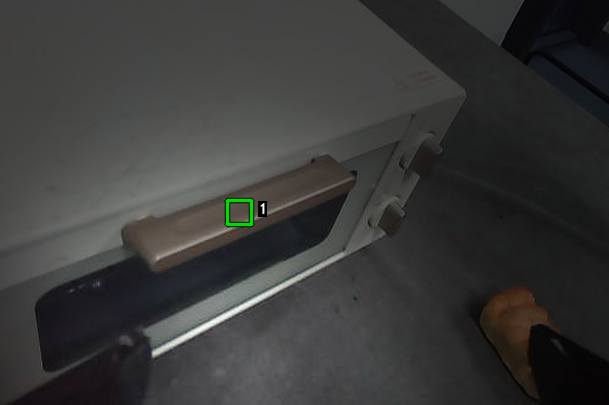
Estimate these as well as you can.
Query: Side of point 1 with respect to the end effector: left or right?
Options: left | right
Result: left
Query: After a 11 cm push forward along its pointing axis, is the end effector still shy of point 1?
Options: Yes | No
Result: Yes
